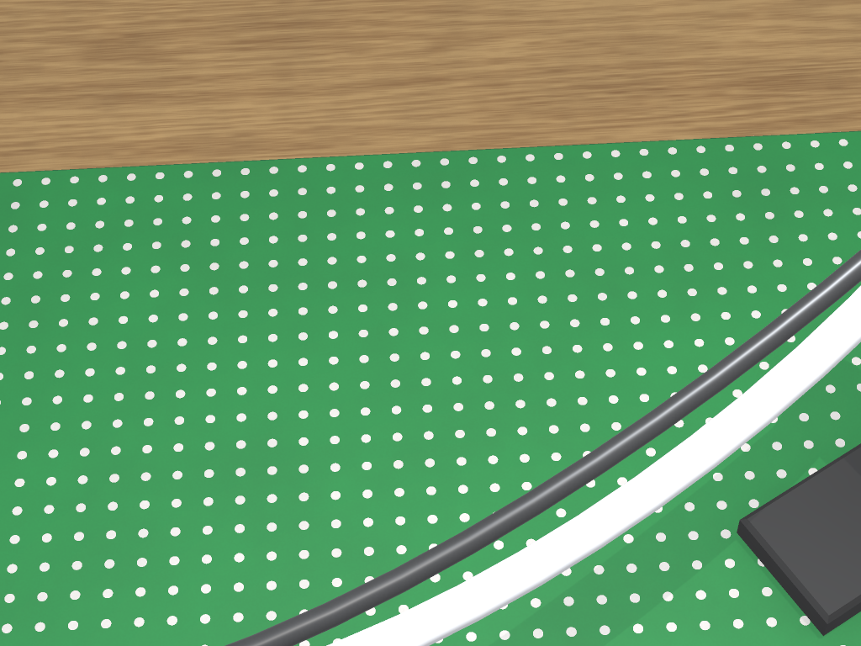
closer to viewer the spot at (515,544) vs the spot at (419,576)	spot at (419,576)
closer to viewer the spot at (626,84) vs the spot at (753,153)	spot at (753,153)
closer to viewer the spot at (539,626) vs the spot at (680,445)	spot at (680,445)
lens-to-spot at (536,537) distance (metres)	0.771
